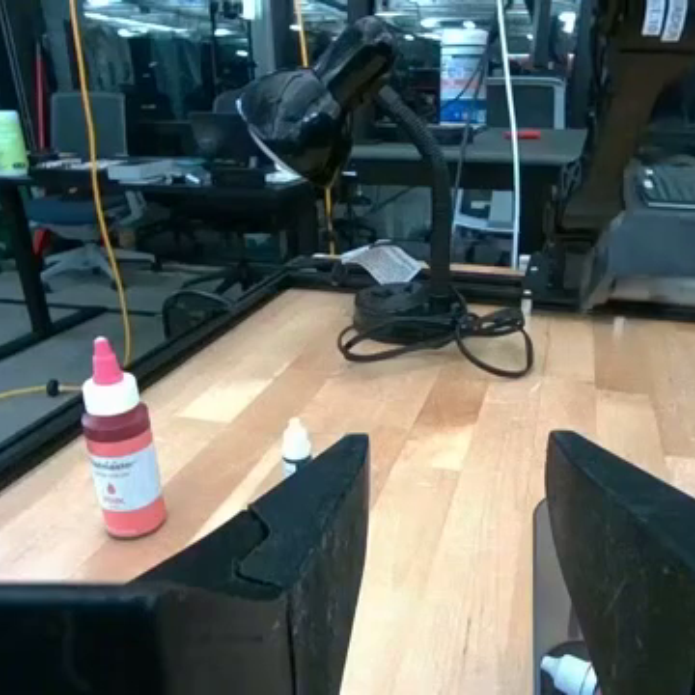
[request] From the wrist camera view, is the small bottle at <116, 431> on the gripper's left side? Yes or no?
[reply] Yes.
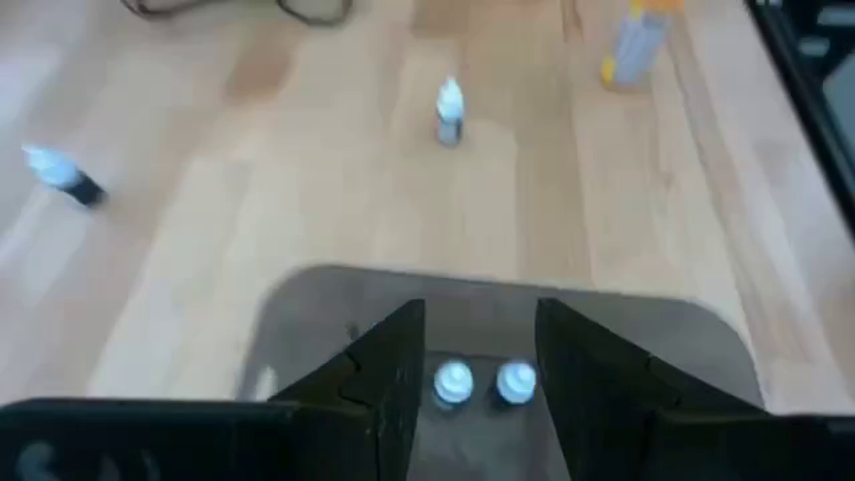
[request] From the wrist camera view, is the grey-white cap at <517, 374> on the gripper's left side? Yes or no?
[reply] No.
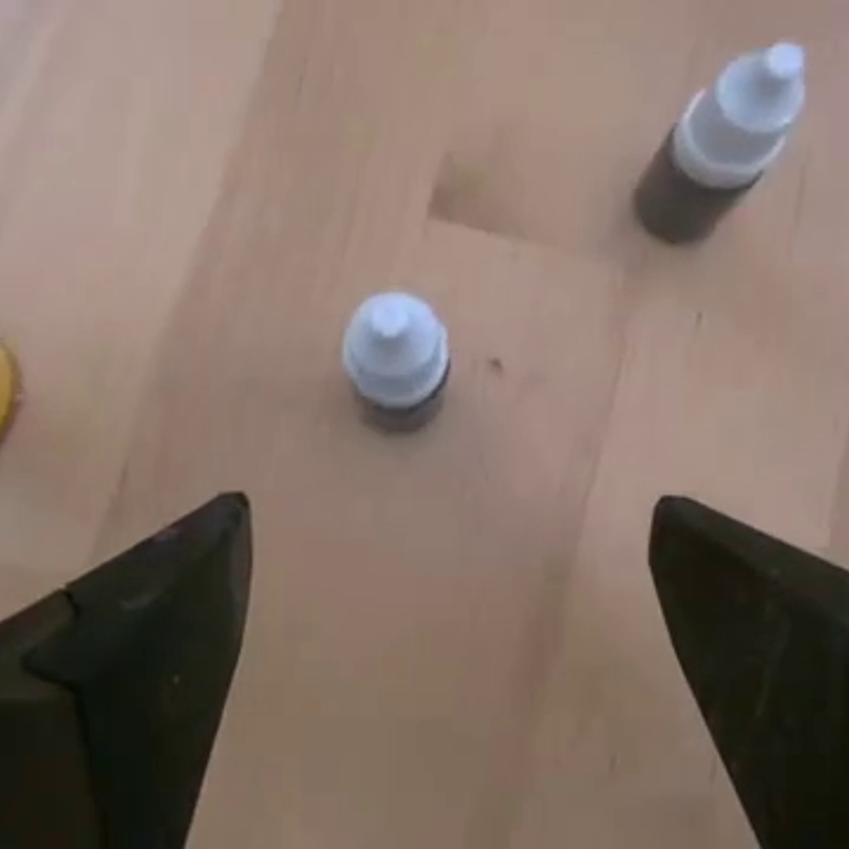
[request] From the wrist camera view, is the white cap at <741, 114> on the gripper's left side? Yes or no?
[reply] No.
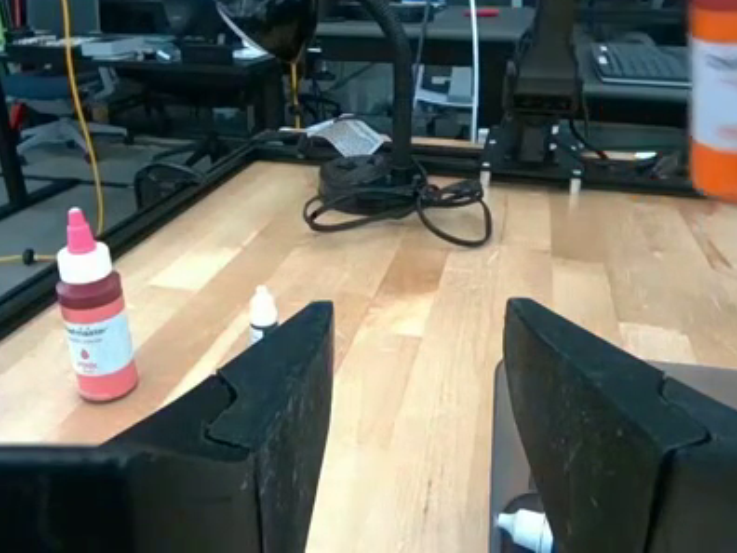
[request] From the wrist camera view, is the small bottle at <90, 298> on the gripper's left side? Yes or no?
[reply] Yes.
